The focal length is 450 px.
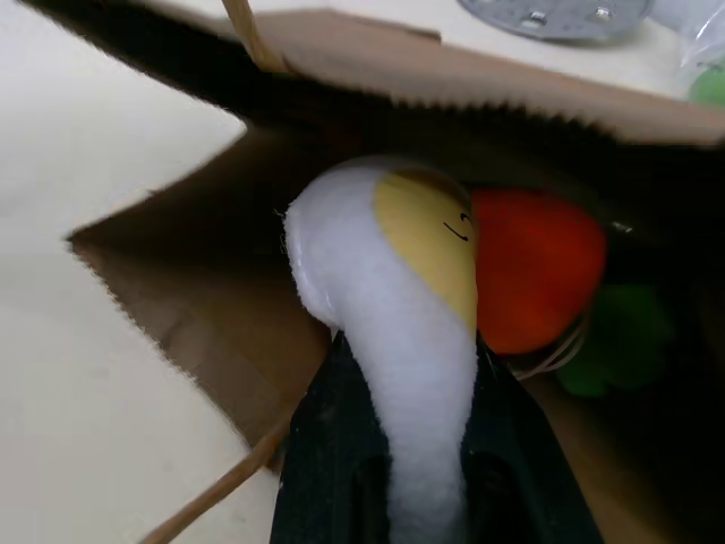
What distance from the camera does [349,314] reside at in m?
0.07

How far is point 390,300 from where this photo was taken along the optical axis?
0.210 ft

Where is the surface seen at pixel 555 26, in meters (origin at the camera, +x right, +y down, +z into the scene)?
(0.186, -0.230, 0.413)

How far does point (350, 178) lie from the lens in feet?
0.27

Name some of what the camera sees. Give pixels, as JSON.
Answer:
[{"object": "paper bag", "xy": [171, 283]}]

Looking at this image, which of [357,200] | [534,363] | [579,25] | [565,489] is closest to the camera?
[565,489]

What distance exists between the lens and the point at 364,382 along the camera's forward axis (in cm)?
6.3

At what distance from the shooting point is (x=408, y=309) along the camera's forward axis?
0.06 m

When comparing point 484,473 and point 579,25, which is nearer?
point 484,473

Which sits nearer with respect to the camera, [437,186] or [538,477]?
[538,477]

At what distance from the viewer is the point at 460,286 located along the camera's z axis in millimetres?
70

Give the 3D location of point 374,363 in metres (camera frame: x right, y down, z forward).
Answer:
(0.002, 0.013, 0.062)

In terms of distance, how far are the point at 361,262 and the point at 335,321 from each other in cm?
1.1

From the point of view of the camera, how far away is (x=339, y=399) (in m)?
0.06

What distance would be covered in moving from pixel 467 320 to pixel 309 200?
39 millimetres

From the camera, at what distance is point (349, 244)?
2.83 inches
